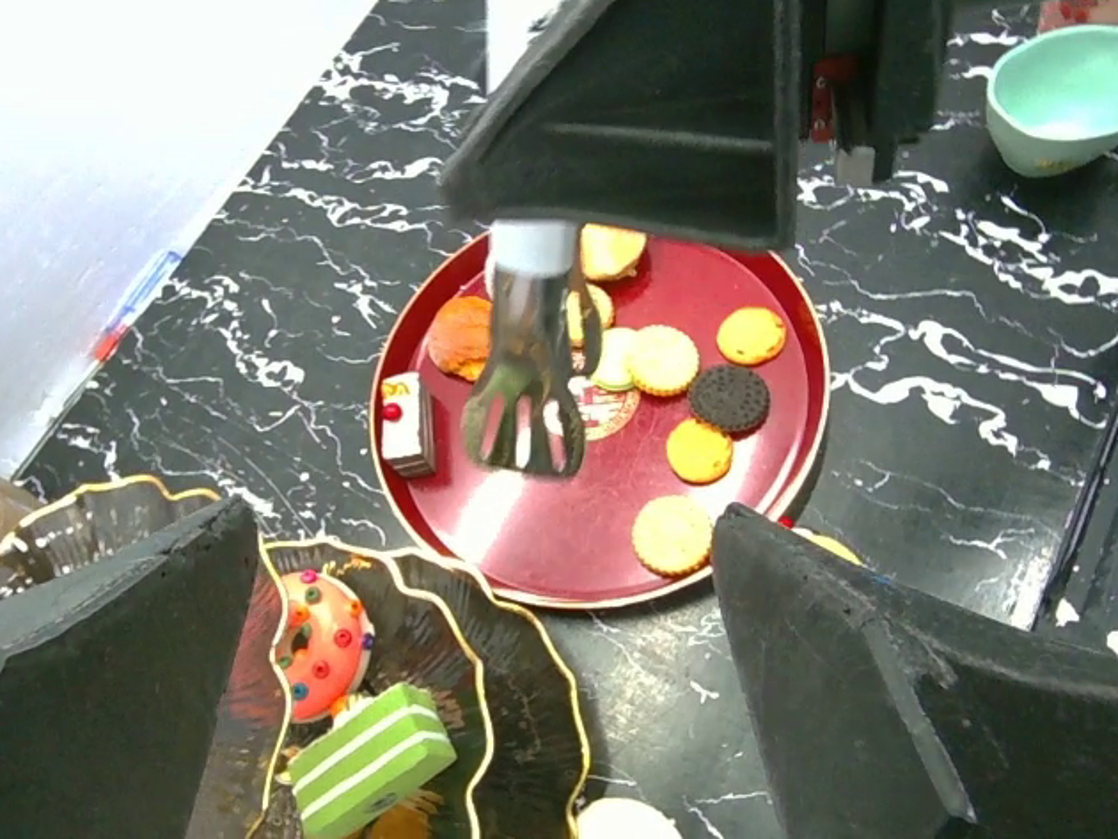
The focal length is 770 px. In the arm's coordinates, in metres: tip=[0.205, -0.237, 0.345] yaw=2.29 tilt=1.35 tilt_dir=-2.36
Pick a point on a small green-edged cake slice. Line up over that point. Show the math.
Small green-edged cake slice: at (384, 751)
Going straight down, the gripper lands at: (645, 704)
Error right in the picture ≈ -0.096 m
Error up in the picture ≈ -0.032 m
Picture right, in the arm's axes = (cos(yaw), sin(yaw)) = (cos(2.29), sin(2.29)) = (-0.659, 0.752)
Picture up, in the arm's axes = (-sin(yaw), cos(yaw)) = (-0.752, -0.659)
Move = error right × picture right + error up × picture up = -0.096 × (-0.659, 0.752) + (-0.032) × (-0.752, -0.659) = (0.087, -0.051) m
Goal = tip + move = (0.205, -0.237) + (0.087, -0.051) = (0.292, -0.288) m
Length of the move = √(0.087² + (-0.051)²) = 0.101 m
Lined up already (within 0.02 m)? 0.101 ≥ 0.02, so no
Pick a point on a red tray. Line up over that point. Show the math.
Red tray: at (542, 529)
Going straight down, the gripper lands at: (645, 704)
Error right in the picture ≈ -0.057 m
Error up in the picture ≈ 0.107 m
Picture right, in the arm's axes = (cos(yaw), sin(yaw)) = (cos(2.29), sin(2.29)) = (-0.659, 0.752)
Picture up, in the arm's axes = (-sin(yaw), cos(yaw)) = (-0.752, -0.659)
Move = error right × picture right + error up × picture up = -0.057 × (-0.659, 0.752) + 0.107 × (-0.752, -0.659) = (-0.043, -0.113) m
Goal = tip + move = (0.205, -0.237) + (-0.043, -0.113) = (0.162, -0.350) m
Length of the move = √((-0.043)² + (-0.113)²) = 0.121 m
Lined up already (within 0.02 m)? 0.121 ≥ 0.02, so no
